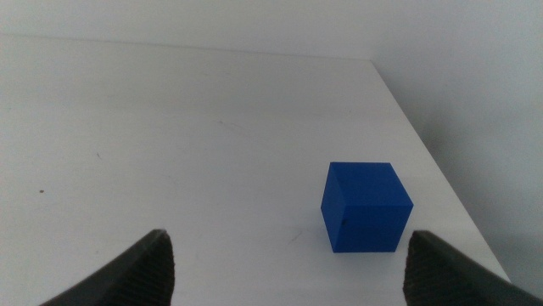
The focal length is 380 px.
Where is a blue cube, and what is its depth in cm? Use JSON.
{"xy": [366, 206], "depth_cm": 27.1}
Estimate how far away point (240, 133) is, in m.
0.427
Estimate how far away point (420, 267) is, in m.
0.108
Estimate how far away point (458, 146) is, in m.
0.591
